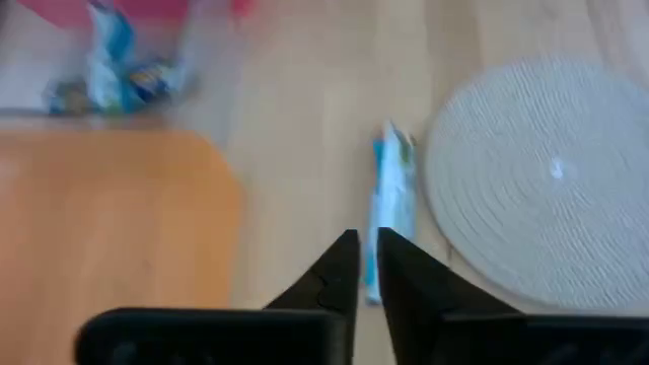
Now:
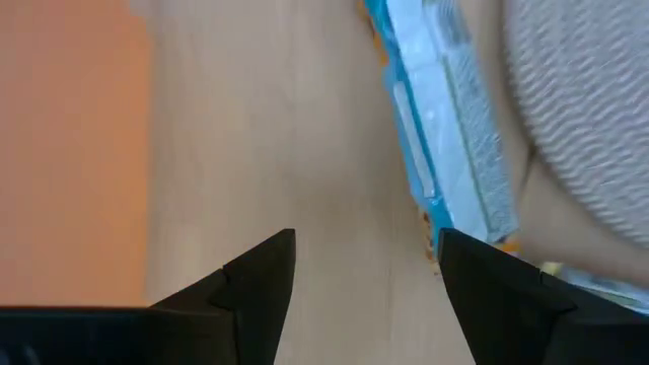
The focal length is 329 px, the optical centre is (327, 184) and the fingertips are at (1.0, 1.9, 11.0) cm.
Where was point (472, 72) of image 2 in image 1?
[409, 201]
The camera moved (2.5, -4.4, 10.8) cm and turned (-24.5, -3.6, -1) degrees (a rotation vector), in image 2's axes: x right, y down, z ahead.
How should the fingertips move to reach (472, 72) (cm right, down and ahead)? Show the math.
Same point in image 1: (409, 201)
Lens distortion: small
Corrected for the turn = (409, 201) rotated by (24.5, 3.6, 1) degrees = (440, 55)
Disparity in x = 440 - 472 = -32 px
Pixels from centre = 440 - 327 = 113 px
Depth = (focal length * move right - pixels from centre * move ahead) / disparity = (329 * 2.5 - 113 * 10.8) / (-32) = (822.5 - 1220.4) / (-32) = -397.9 / (-32) = 12.4 cm
Right of the camera = (x - centre x) * depth / focal length = (472 - 327) * 12.4 / 329 = 5.5 cm
Down from the camera = (y - centre y) * depth / focal length = (72 - 184) * 12.4 / 329 = -4.2 cm
From the fingertips = (right, down, depth) - fingertips = (5.5, -4.2, 12.4) - (1.0, 1.9, 11.0) = (4.5, -6.1, 1.4) cm
Would closing now pinch that exact spot? no
